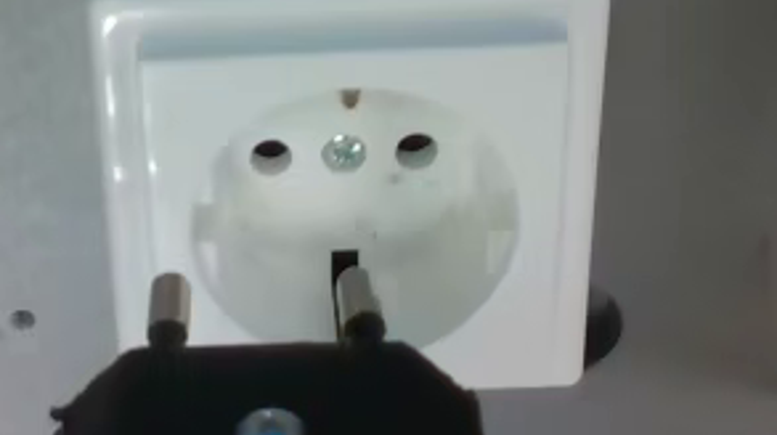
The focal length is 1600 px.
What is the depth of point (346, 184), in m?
0.213
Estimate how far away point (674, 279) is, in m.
0.260
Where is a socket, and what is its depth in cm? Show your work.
Position in the image: (348, 33)
Opposite edges: (99, 110), (597, 110)
Size in pixels = 597 − 99 = 498 px
Actual size ≈ 5.9 cm
Distance = focal length × actual size / size in pixels = 1600 × 5.9 / 498 = 19.0 cm
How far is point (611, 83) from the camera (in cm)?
24.3
